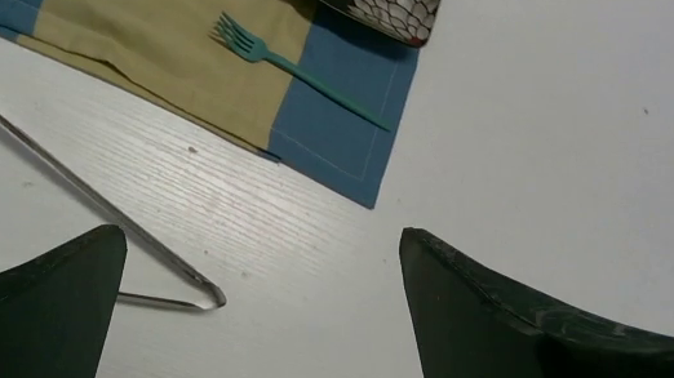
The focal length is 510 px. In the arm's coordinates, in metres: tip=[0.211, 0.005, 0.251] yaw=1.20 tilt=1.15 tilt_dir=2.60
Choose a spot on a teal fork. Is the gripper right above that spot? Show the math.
Teal fork: pixel (288, 63)
Going straight down, the gripper lands at: (152, 275)
Gap right in the picture ≈ 0.099 m
Gap up in the picture ≈ 0.178 m
Picture right, in the arm's axes = (cos(yaw), sin(yaw)) = (cos(1.20), sin(1.20)) = (0.362, 0.932)
Picture up, in the arm's axes = (-sin(yaw), cos(yaw)) = (-0.932, 0.362)
Move = gap right × picture right + gap up × picture up = 0.099 × (0.362, 0.932) + 0.178 × (-0.932, 0.362) = (-0.130, 0.157) m
Goal = tip + move = (0.211, 0.005) + (-0.130, 0.157) = (0.081, 0.162) m
Distance to move = √((-0.130)² + 0.157²) = 0.204 m
Lined up (within 0.02 m)? 0.204 ≥ 0.02, so no
